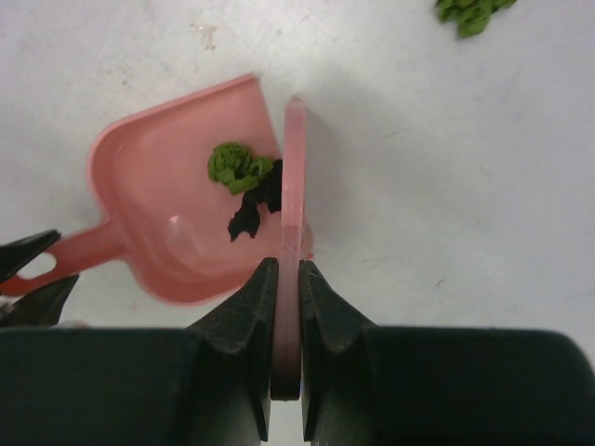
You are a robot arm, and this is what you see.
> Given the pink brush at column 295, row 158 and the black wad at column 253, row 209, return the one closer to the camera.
The pink brush is closer.
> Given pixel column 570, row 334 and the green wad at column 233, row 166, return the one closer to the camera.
The green wad at column 233, row 166 is closer.
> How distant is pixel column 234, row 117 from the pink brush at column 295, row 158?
Somewhere around 4.8 in.
